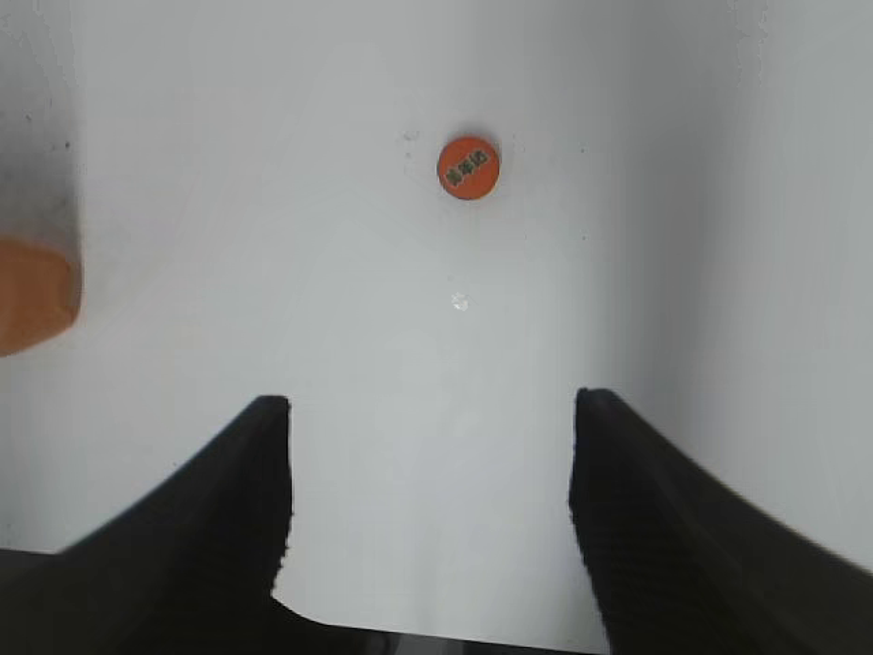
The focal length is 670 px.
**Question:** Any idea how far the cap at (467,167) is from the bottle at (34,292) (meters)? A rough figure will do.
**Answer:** 0.22 meters

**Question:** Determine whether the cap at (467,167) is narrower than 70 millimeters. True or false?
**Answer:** true

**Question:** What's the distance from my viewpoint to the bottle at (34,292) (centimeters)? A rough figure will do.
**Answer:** 33 centimeters

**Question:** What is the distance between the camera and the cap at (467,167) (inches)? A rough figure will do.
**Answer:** 12 inches

